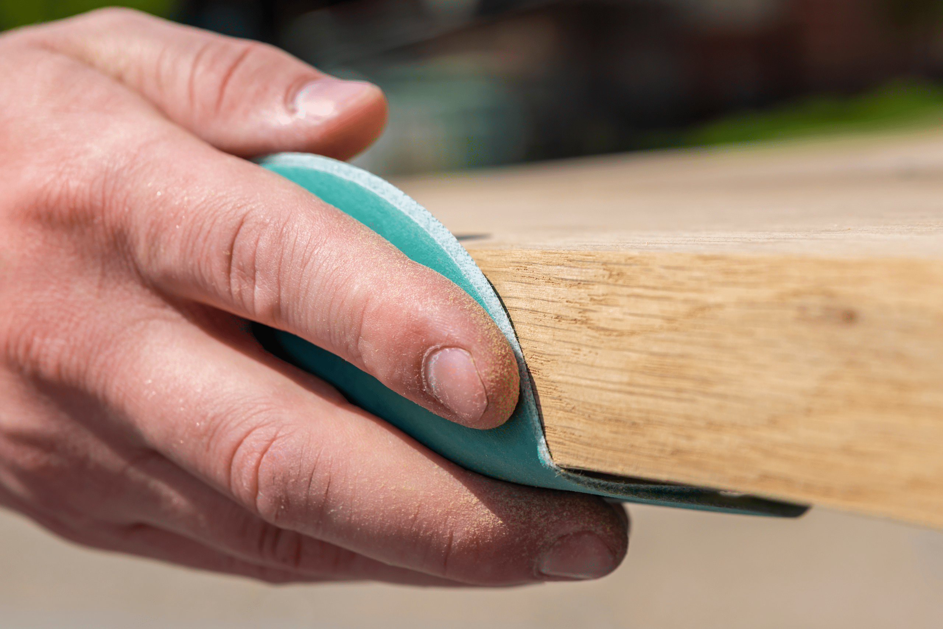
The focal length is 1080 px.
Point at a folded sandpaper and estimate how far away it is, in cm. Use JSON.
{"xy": [428, 427], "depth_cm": 19.9}
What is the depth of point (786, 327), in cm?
14.6
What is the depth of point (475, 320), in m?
0.18
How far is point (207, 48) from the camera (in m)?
0.25
